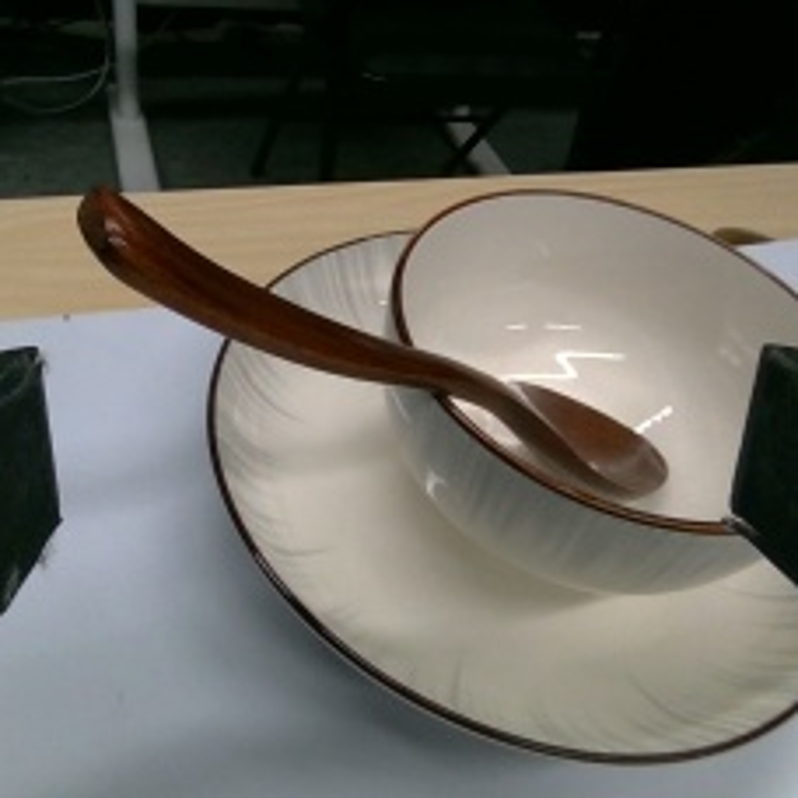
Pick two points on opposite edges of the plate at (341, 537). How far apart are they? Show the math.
True size ≈ 14.0 cm
Edge pixels: (214, 461), (783, 723)
Size in pixels = √((783 − 214)² + (723 − 461)²) = 626 px
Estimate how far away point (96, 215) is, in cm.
9.7
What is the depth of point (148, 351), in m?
0.251
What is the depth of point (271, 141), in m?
1.437
